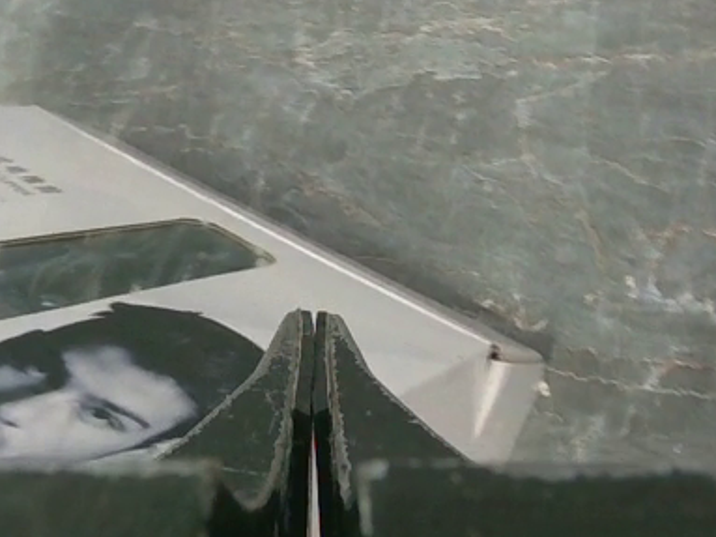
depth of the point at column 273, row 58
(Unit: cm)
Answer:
36 centimetres from the camera.
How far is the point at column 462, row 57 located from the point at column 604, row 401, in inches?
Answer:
Roughly 6 inches in a straight line.
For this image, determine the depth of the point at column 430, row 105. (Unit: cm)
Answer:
Depth: 32 centimetres.
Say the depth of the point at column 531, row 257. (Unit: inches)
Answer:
The depth is 11 inches.
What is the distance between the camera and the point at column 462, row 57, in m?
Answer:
The camera is 0.31 metres from the point at column 462, row 57.
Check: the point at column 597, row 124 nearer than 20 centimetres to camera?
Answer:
No
